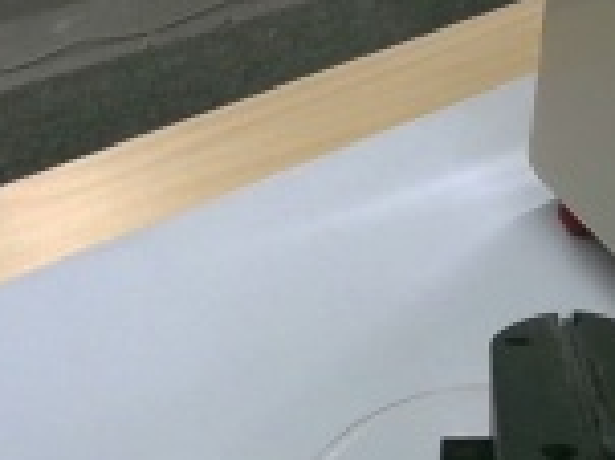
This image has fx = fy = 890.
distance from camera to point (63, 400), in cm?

about 27.7 cm

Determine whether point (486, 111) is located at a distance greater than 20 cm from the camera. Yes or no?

yes

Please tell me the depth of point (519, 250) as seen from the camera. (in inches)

about 11.9 in

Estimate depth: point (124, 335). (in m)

about 0.292 m

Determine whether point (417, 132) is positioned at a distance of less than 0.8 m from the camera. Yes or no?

yes

